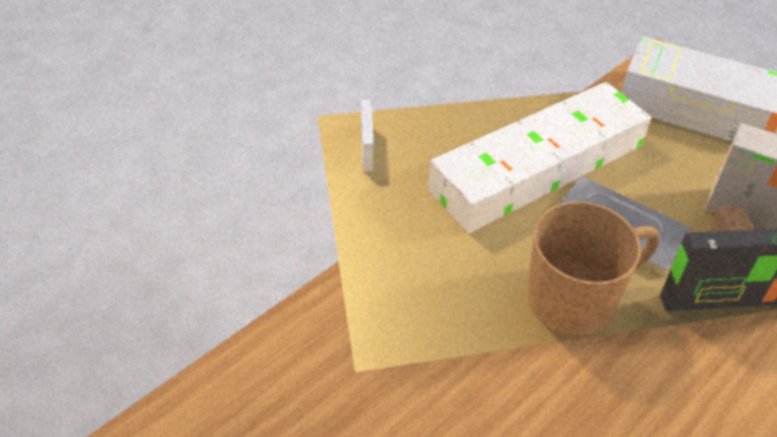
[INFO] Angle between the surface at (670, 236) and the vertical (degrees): 90
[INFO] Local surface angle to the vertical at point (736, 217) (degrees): 90
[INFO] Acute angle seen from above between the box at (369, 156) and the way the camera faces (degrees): 4
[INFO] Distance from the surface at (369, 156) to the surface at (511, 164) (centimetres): 14.0
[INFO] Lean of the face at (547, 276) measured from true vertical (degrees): 3
